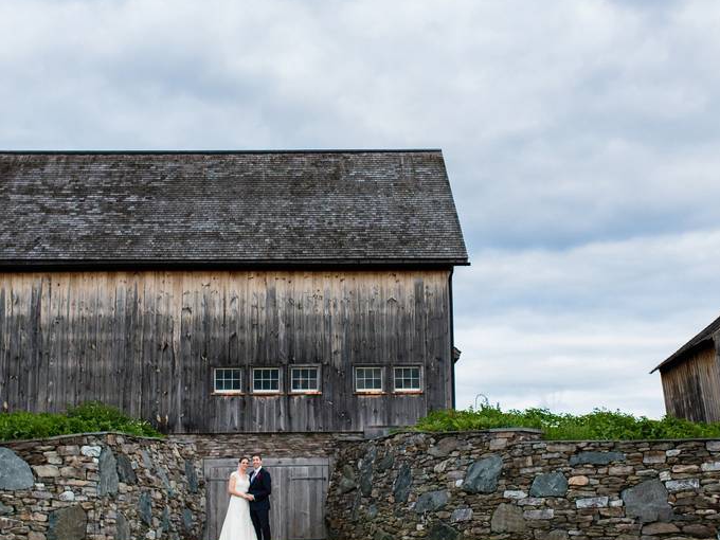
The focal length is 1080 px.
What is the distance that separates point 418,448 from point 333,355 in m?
5.85

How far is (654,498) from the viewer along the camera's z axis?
62.5 ft

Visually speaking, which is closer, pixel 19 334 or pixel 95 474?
pixel 95 474

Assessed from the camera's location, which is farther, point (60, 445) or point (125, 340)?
point (125, 340)

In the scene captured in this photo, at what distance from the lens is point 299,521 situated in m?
26.3

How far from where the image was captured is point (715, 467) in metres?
18.9

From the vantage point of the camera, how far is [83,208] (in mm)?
29393

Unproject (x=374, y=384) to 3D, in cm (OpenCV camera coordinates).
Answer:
(36, 290, 2730)

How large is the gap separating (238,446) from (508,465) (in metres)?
8.85

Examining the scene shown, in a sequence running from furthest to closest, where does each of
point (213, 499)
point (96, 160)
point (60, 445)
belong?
point (96, 160) → point (213, 499) → point (60, 445)

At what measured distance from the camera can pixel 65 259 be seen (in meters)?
27.4

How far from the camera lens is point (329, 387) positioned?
89.2 ft

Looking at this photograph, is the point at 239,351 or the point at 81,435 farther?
the point at 239,351

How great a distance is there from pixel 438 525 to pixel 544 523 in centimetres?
215

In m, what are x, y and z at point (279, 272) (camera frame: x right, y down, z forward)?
(-2.08, 0.07, 27.76)

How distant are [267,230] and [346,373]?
14.5 feet

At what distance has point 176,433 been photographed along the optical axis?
2690 centimetres

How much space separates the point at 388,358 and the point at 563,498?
8.55m

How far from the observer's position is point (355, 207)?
96.2 feet

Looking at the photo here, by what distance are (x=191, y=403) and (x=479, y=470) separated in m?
9.26

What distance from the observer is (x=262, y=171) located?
3105cm

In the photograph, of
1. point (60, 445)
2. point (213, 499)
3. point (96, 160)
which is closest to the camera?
point (60, 445)

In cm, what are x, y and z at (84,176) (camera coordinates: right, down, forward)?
(-788, -268, 3082)
